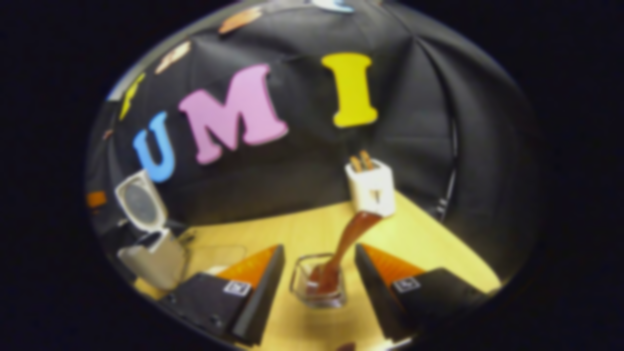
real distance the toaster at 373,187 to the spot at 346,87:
14.5 in.
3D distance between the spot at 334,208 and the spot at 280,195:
8.7 in.
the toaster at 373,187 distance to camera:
15.6 in.
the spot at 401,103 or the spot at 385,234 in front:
The spot at 385,234.
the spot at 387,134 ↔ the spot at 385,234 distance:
15.5 in.
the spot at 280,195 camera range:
23.7 in.
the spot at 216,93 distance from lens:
14.6 in.
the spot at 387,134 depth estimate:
20.0 in.
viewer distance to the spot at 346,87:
16.3 in.
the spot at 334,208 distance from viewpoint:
23.8 in.
